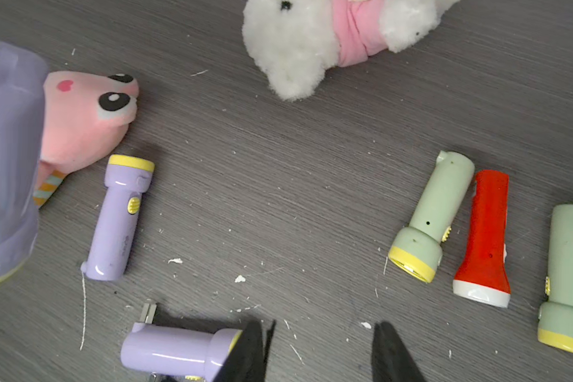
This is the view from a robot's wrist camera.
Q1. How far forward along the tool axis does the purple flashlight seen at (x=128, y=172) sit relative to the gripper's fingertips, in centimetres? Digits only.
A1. 25.0

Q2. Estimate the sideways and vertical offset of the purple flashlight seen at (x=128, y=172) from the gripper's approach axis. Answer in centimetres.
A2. 21.4 left, then 10.3 down

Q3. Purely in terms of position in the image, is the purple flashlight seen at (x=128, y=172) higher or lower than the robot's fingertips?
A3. higher

